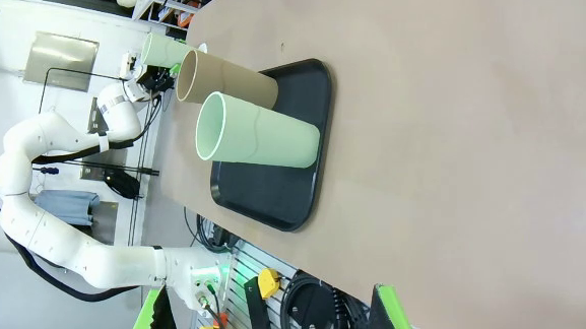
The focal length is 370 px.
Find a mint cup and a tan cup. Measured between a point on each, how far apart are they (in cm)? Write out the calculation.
Mint cup: pixel (238, 131), depth ≈ 42.9 cm
Tan cup: pixel (206, 73), depth ≈ 53.2 cm
Offset in the image plane ≈ 12.3 cm
Depth offset = 53.2 − 42.9 = 10.3 cm
Total distance = √(offset in the image plane² + depth offset²) = √(12.3² + 10.3²) = 16.0 cm
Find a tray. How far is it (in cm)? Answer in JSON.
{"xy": [276, 195], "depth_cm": 59.3}
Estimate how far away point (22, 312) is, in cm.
367.9
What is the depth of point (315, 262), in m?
0.500
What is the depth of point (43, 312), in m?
3.810
